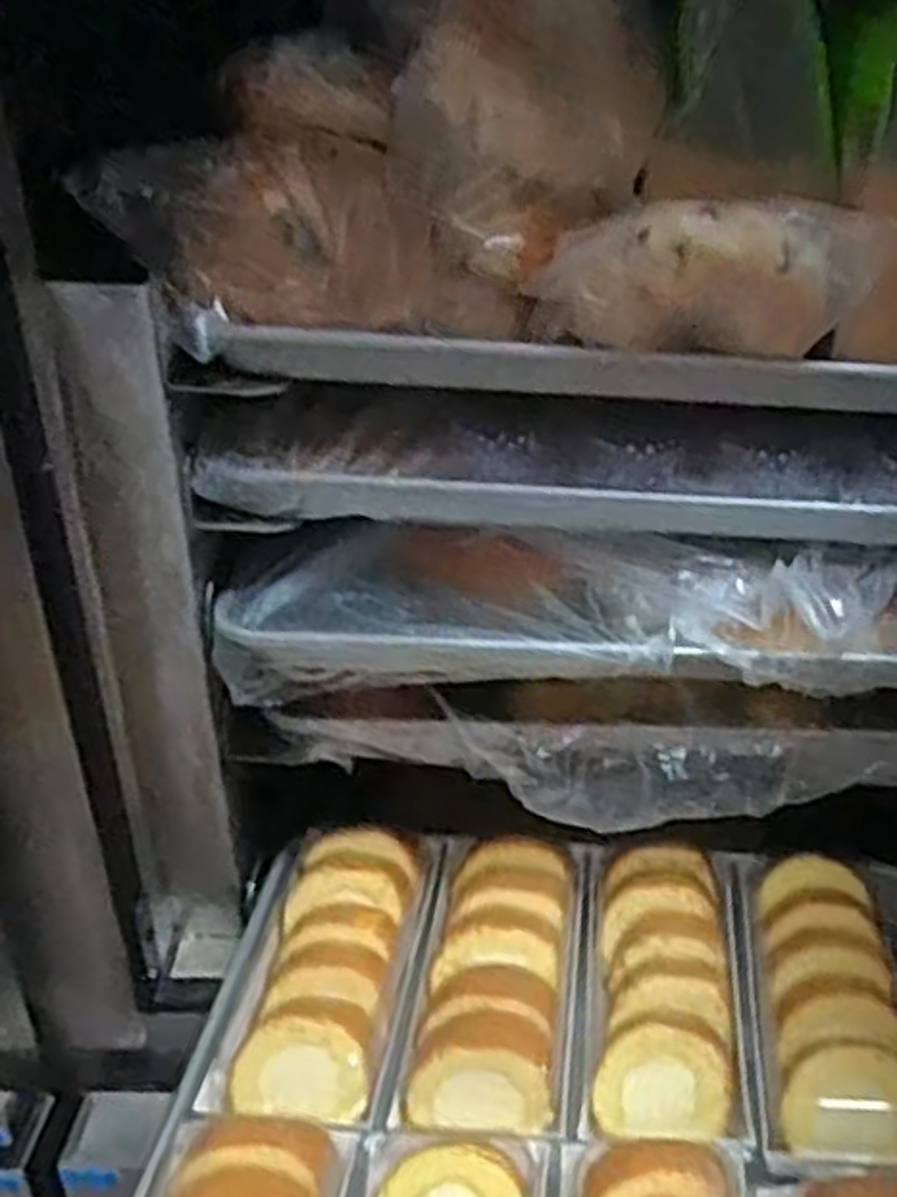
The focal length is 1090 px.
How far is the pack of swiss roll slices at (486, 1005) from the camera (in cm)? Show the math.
Edge pixels: (499, 838), (476, 1132)
Physical size ≈ 15.8 cm
Apparent size = √((499 - 476)² + (1132 - 838)²) = 295 px
Distance from the camera = focal length · physical size / apparent size = 1090 · 15.8 / 295 = 58.4 cm
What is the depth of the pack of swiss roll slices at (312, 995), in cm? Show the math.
Edge pixels: (365, 826), (283, 1118)
Physical size ≈ 16.4 cm
Apparent size = √((365 - 283)² + (1118 - 826)²) = 303 px
Distance from the camera = focal length · physical size / apparent size = 1090 · 16.4 / 303 = 59.0 cm
